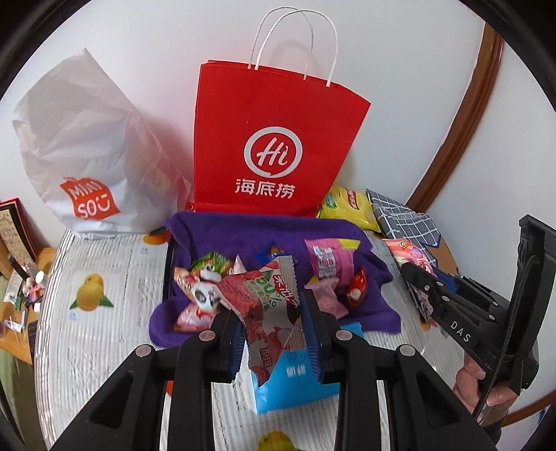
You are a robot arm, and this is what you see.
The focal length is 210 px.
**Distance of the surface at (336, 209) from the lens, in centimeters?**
Approx. 42.8 cm.

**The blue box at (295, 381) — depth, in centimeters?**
Approx. 19.0 cm.

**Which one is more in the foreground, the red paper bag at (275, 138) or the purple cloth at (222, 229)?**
The red paper bag.

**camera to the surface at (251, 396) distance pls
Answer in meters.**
Approx. 0.183 m.

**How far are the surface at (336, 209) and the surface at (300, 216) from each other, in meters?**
Approx. 0.089 m.

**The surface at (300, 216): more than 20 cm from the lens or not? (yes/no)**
Yes.

